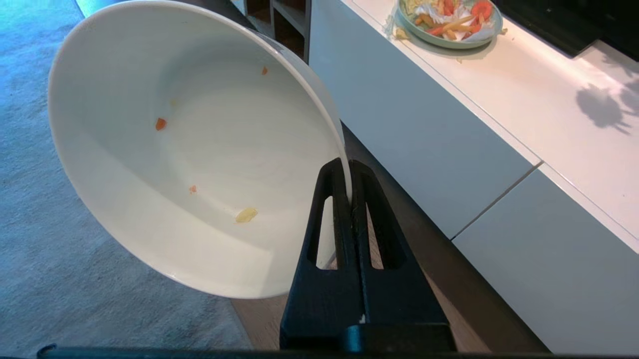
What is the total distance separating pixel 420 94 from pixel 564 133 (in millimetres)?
234

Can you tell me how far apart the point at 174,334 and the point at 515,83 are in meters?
0.817

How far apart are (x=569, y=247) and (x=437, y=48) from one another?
0.391 metres

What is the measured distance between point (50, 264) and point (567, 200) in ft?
3.312

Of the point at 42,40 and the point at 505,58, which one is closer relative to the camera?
the point at 505,58

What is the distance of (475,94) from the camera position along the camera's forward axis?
526 millimetres

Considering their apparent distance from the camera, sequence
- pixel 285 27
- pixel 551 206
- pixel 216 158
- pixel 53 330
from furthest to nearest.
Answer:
pixel 285 27 > pixel 53 330 > pixel 551 206 > pixel 216 158

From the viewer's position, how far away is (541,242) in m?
0.509

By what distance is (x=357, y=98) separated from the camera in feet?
2.488

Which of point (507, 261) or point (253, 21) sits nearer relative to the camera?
point (507, 261)

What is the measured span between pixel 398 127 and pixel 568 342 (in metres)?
0.499

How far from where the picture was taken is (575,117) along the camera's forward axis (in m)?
0.516

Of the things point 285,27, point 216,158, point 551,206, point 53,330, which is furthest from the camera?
point 285,27

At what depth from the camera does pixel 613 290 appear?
447mm

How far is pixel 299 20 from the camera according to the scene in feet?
2.747

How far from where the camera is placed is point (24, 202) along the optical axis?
0.795 metres

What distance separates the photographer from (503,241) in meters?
0.578

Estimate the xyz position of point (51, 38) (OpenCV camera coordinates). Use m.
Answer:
(-0.941, -0.500, 1.116)

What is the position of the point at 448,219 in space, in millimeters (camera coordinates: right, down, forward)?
(274, 83, 685)

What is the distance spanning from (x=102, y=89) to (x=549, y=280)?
25.79 inches

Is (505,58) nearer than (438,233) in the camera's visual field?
Yes

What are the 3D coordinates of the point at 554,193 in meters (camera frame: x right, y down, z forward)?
(0.334, 0.018, 0.454)

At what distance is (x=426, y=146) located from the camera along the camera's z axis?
2.079 feet
